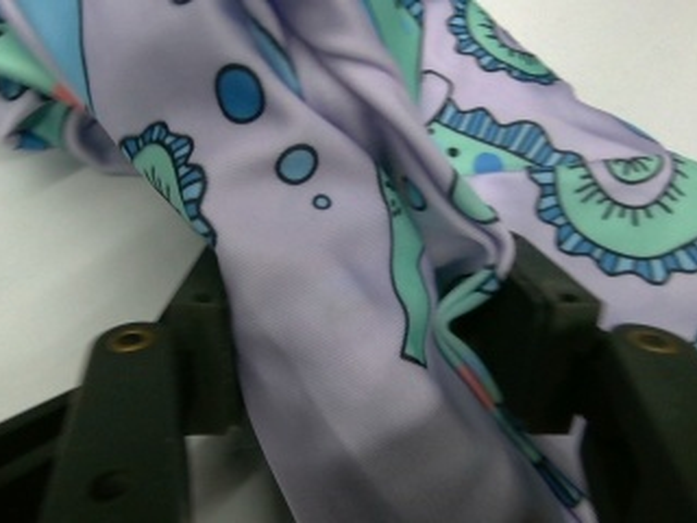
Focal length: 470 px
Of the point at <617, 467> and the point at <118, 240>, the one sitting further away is the point at <118, 240>.
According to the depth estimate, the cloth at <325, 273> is eight centimetres from the camera.
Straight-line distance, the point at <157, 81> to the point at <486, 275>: six centimetres.
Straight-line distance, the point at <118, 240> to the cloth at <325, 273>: five centimetres.
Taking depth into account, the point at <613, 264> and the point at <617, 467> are four centimetres apart.
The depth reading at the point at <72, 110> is nine centimetres.
